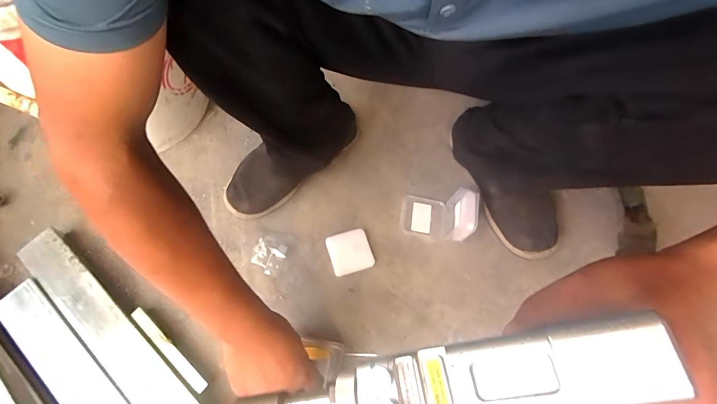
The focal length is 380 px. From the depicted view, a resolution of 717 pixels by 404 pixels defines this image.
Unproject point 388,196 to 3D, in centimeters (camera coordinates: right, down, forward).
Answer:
(4.9, -0.8, 64.0)

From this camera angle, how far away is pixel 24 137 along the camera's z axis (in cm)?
69.2

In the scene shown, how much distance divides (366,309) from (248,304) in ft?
0.694

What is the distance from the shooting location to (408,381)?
17.9 centimetres

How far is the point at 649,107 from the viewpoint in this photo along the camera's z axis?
0.294 meters

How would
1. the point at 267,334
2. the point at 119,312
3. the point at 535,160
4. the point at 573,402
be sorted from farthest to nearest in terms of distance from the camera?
the point at 119,312, the point at 535,160, the point at 267,334, the point at 573,402

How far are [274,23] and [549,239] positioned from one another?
1.587ft

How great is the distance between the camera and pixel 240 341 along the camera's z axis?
0.390 metres

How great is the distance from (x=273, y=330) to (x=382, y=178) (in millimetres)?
330

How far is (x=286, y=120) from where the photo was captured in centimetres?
45.6

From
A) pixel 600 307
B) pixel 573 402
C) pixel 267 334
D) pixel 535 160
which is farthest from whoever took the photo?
pixel 535 160

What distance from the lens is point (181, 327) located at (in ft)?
1.798

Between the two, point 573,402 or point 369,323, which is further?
point 369,323

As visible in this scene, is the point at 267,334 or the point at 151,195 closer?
the point at 151,195

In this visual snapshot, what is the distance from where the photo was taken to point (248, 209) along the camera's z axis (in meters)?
0.590

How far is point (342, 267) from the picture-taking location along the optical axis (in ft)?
1.883

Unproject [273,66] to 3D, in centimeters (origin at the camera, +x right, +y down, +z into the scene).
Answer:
(-8.7, -13.8, 38.8)

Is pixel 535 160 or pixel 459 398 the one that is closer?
pixel 459 398

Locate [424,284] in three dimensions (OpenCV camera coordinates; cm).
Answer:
(10.0, 12.5, 58.1)

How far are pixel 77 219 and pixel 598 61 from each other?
74.9cm

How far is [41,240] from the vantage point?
569 mm

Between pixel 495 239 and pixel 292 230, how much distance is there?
32.3cm

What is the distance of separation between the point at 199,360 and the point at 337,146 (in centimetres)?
37.3
